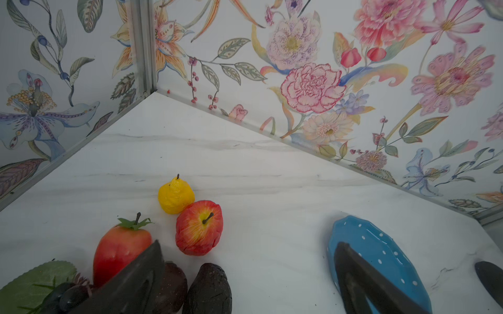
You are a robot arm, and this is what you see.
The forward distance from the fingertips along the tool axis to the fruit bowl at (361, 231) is 21cm.
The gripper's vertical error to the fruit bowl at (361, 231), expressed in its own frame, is 23cm down.
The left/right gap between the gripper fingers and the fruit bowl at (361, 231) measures 24cm to the right.
